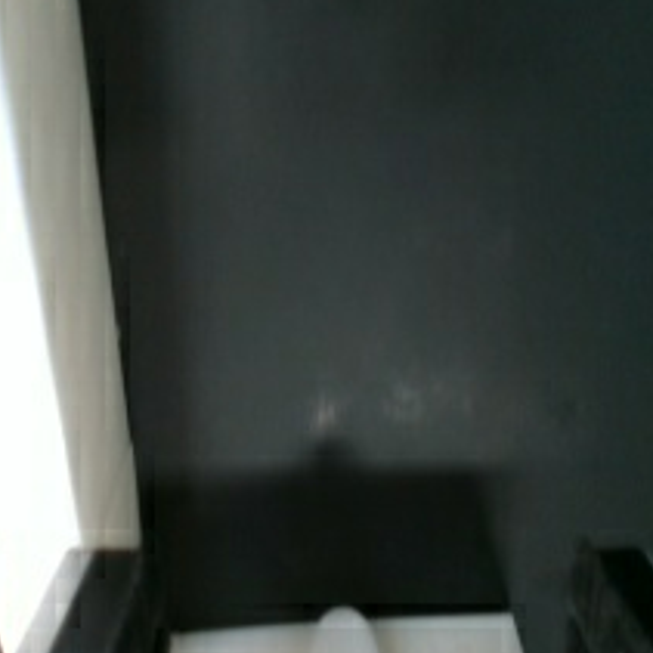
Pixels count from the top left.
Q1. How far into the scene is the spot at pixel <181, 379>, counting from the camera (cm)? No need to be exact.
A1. approximately 13 cm

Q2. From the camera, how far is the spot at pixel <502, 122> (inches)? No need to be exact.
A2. approximately 4 in

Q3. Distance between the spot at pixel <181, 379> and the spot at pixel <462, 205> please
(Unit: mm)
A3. approximately 76 mm

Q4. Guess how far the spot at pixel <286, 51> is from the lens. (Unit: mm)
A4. approximately 107 mm

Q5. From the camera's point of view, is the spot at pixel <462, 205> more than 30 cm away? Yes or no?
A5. no

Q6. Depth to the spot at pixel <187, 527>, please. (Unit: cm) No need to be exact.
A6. approximately 14 cm

